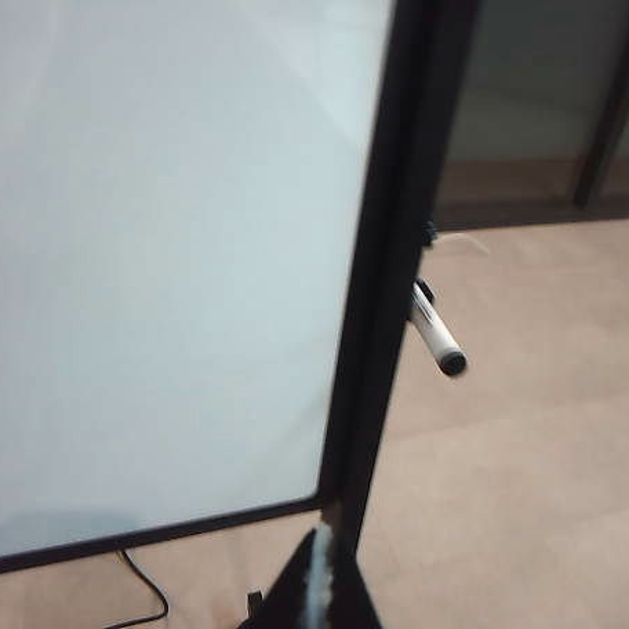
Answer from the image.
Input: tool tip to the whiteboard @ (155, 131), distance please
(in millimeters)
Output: 225
